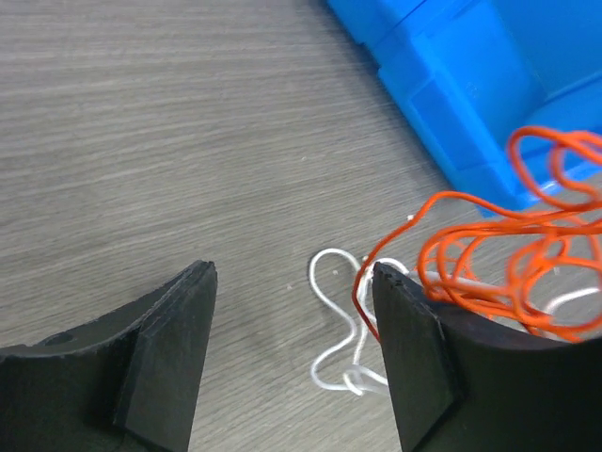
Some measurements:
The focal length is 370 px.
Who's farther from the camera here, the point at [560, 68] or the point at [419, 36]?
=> the point at [560, 68]
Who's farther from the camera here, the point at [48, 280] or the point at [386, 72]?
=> the point at [386, 72]
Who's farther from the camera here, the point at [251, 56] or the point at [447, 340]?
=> the point at [251, 56]
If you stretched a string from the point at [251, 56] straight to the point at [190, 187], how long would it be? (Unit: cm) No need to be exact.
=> 10 cm
